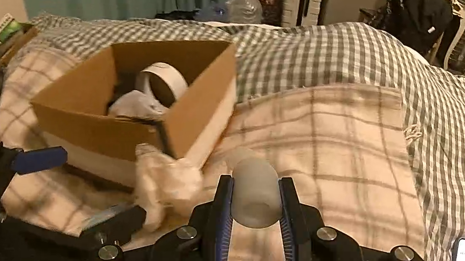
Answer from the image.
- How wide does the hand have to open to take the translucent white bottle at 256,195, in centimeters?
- Approximately 2.0 cm.
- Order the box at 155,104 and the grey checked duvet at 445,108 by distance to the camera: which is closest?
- The box.
